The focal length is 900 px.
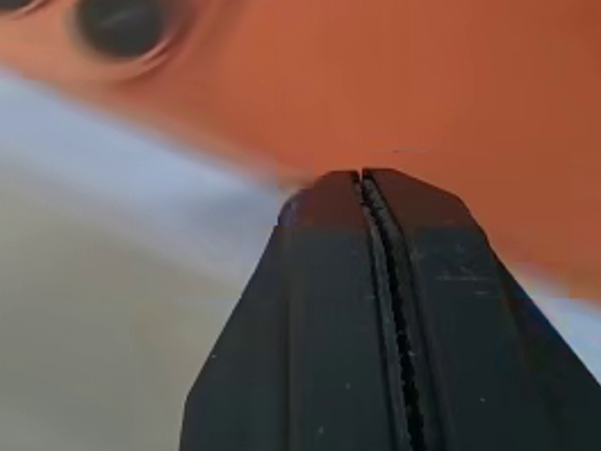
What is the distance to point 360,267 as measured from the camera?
74 mm

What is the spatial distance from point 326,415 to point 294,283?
0.043ft

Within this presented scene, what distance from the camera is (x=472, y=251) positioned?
7.5 cm

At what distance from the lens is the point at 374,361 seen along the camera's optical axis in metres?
0.066

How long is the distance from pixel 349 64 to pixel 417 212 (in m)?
0.037

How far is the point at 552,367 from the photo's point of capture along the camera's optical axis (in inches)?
2.69

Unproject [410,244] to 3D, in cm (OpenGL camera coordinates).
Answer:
(0.9, -0.1, -7.5)

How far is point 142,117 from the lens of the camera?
0.360ft

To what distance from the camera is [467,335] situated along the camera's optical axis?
67 mm

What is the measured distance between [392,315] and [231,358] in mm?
13

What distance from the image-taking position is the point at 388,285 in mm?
72

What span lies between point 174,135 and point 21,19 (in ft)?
0.087

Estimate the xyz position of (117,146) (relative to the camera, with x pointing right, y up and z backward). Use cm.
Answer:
(-2.2, 1.0, -10.8)

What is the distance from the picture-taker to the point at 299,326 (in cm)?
6.8

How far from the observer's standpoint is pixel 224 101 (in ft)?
0.363

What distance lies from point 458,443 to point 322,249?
0.021m

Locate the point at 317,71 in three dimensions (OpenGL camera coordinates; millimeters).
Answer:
(2, 19, -112)
